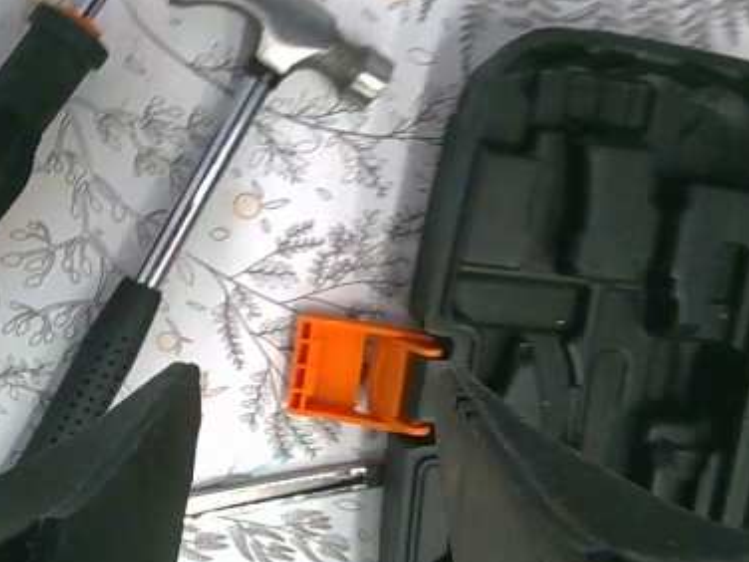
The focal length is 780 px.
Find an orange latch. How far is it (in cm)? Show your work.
Location: (353, 363)
Edge pixels: (293, 364), (407, 382)
Size in pixels = sqrt((407 - 293)^2 + (382 - 364)^2) = 115 px
True size: about 4.1 cm
Distance from the camera = focal length * true size / size in pixels = 780 * 4.1 / 115 = 27.8 cm
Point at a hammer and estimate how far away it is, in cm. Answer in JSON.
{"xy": [299, 38], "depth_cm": 24.8}
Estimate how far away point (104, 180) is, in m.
0.255
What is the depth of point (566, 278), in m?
0.292
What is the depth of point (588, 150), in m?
0.271
